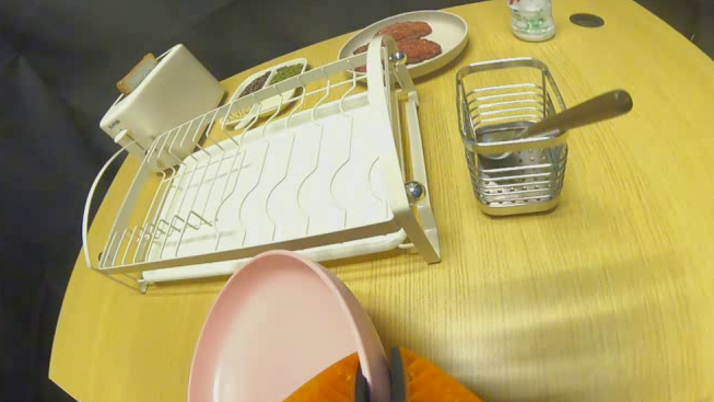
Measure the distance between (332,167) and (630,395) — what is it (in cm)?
36.3

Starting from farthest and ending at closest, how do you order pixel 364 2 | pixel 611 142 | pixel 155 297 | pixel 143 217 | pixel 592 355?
pixel 364 2, pixel 143 217, pixel 155 297, pixel 611 142, pixel 592 355

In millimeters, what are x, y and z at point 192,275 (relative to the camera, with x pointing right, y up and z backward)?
(-184, -93, -362)

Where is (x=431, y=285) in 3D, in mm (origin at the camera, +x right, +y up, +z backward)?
(56, -73, -260)

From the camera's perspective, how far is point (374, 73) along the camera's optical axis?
24.3 centimetres

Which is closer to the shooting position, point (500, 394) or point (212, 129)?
point (500, 394)

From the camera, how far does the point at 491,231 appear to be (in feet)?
0.88

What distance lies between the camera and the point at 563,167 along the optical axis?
236 mm

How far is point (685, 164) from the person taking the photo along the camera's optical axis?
0.710ft

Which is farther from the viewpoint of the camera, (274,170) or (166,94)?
(166,94)

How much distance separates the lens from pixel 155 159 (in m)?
0.50

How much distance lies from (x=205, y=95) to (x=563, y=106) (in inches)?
24.47

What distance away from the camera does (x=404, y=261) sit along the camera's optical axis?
0.937ft

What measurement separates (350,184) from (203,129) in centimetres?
36.4

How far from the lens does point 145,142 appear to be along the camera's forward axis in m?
0.51

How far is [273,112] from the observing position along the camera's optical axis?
520 mm

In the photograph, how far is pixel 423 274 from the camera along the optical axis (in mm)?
270

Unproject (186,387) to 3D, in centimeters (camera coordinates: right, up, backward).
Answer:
(-17.7, -21.1, -28.6)

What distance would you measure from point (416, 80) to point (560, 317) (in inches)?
14.68

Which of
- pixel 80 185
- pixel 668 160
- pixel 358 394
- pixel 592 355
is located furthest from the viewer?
pixel 80 185

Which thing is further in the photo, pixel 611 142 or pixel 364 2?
pixel 364 2

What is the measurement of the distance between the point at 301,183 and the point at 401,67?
186mm

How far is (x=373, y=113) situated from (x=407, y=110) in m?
0.17
